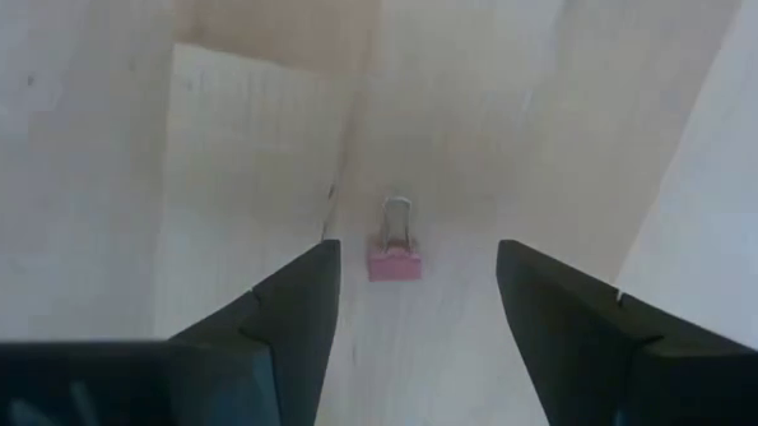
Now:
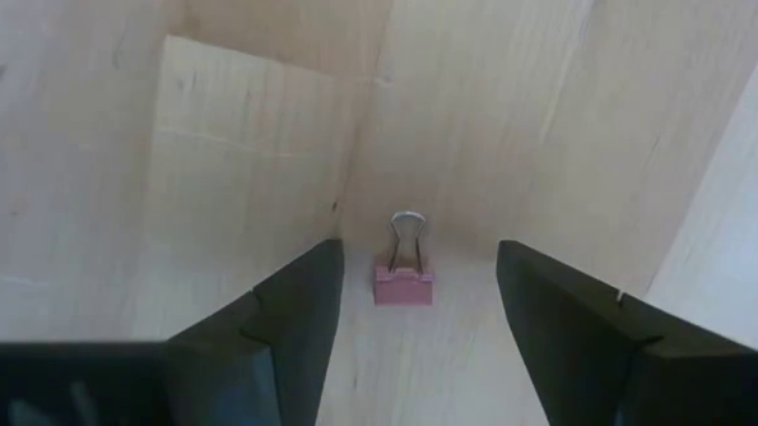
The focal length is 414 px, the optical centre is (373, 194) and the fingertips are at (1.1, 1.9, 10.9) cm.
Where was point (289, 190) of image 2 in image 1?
[290, 179]
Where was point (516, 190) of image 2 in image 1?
[495, 175]
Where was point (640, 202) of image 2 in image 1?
[610, 183]
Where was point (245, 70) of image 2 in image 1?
[246, 72]
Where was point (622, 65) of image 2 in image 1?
[590, 61]
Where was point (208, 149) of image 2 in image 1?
[215, 144]
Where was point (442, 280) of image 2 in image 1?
[431, 256]
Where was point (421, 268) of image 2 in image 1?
[410, 247]
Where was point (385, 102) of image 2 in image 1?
[373, 97]
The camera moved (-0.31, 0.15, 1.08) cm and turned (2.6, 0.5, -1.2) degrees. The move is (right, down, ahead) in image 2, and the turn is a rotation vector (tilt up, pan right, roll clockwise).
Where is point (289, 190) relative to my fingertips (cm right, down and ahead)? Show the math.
Match in image 1: (290, 179)
Lens distortion: small
With the camera's turn undone = (290, 179) rotated by (-2.6, -0.5, 1.2) degrees = (286, 196)
Shift in y = 196 - 190 = 6 px, too small to triangulate
Depth ≈ 9.9 cm
Right of the camera = (x - centre x) * depth / focal length = (289 - 373) * 9.9 / 414 = -2.0 cm
Down from the camera = (y - centre y) * depth / focal length = (190 - 194) * 9.9 / 414 = -0.1 cm
From the fingertips = (right, down, depth) - fingertips = (-2.0, -0.1, 9.9) - (1.1, 1.9, 10.9) = (-3.1, -2.0, -1.0) cm
Is that point where the fingertips would close? no
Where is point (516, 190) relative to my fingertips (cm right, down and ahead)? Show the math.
Match in image 1: (495, 175)
Lens distortion: small
With the camera's turn undone = (495, 175) rotated by (-2.6, -0.5, 1.2) degrees = (491, 196)
Shift in x = 491 - 516 = -25 px
Pixels from centre = 491 - 373 = 118 px
Depth = (focal length * move right - pixels from centre * move ahead) / shift = (414 * (-0.31) - 118 * 1.08) / (-25) = (-128.34 - 127.44) / (-25) = -255.78 / (-25) = 10.2 cm
Right of the camera = (x - centre x) * depth / focal length = (516 - 373) * 10.2 / 414 = 3.5 cm
Down from the camera = (y - centre y) * depth / focal length = (190 - 194) * 10.2 / 414 = -0.1 cm
From the fingertips = (right, down, depth) - fingertips = (3.5, -0.1, 10.2) - (1.1, 1.9, 10.9) = (2.4, -2.0, -0.7) cm
Is that point where the fingertips would close? no
